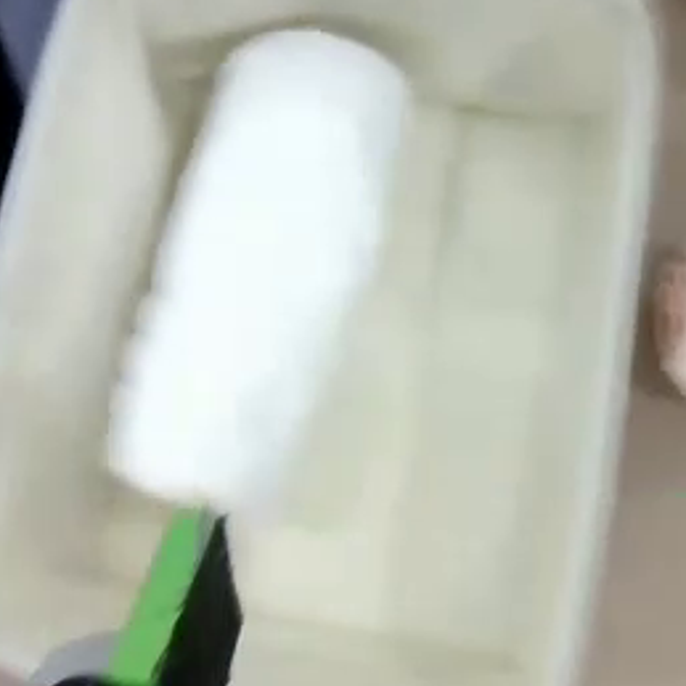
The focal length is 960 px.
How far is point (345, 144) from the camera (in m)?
0.397
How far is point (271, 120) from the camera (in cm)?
38.8
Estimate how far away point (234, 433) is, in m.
0.359
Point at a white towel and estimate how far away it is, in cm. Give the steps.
Pixel: (258, 271)
Opposite edges: (163, 238), (364, 305)
Size in pixels = √((364 - 163)² + (305 - 238)²) = 212 px
Actual size ≈ 8.9 cm
Distance from the camera = focal length · actual size / size in pixels = 960 · 8.9 / 212 = 40.3 cm
